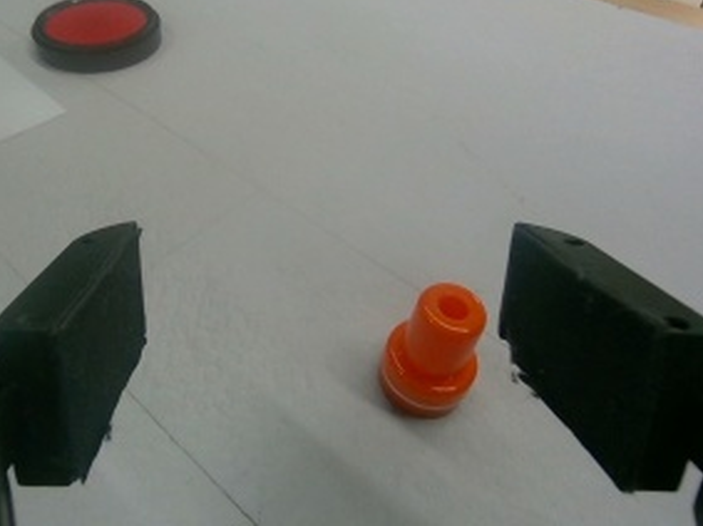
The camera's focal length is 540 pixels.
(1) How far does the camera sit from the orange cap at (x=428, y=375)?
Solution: The orange cap at (x=428, y=375) sits about 148 millimetres away.
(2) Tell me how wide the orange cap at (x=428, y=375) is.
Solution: Looks like 24 millimetres.
